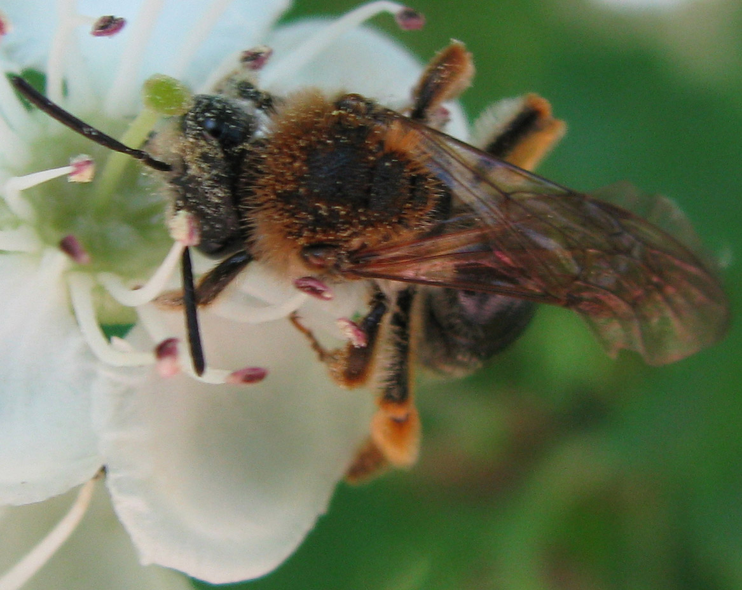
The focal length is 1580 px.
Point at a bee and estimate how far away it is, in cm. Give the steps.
Location: (418, 234)
Opposite edges: (18, 88), (724, 322)
Apparent size = sqrt((724 - 18)^2 + (322 - 88)^2) = 744 px
True size ≈ 1.1 cm
Depth = focal length * true size / apparent size = 1580 * 1.1 / 744 = 2.3 cm
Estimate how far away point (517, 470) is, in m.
0.03
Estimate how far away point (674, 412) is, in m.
0.03
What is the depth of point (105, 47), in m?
0.03
